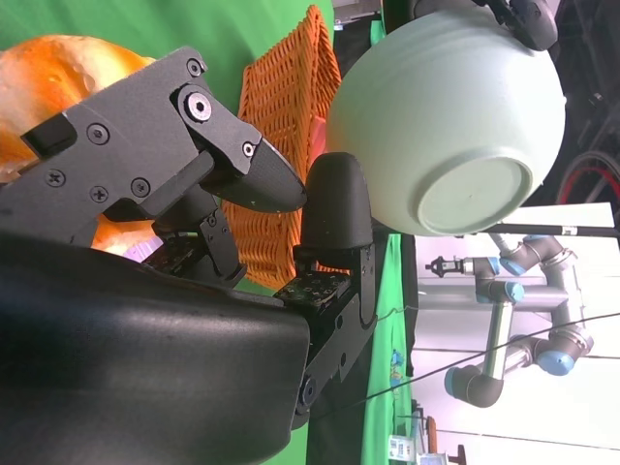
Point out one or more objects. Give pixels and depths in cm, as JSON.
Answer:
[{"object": "basket", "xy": [282, 108], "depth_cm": 30.8}]

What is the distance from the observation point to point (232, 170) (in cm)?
12.0

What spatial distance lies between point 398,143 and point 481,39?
0.294 feet

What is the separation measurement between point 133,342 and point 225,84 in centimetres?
33.0

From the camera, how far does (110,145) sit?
8.6 cm

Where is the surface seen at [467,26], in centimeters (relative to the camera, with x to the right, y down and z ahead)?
(10.8, -14.6, 26.5)

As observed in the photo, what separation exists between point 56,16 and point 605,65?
494.1 cm

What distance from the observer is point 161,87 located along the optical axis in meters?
0.097

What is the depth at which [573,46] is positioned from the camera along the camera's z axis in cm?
423.5

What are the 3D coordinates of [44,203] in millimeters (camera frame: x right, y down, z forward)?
(-55, -6, 75)

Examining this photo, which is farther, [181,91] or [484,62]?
[484,62]

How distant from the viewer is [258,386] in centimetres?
8.8

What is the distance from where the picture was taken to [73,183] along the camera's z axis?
3.14 inches

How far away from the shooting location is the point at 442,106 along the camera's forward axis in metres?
0.267

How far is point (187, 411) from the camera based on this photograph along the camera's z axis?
73 mm

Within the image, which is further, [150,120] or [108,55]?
[108,55]

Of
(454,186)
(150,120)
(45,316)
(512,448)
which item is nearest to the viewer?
(45,316)

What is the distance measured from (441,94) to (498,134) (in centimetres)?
5.2
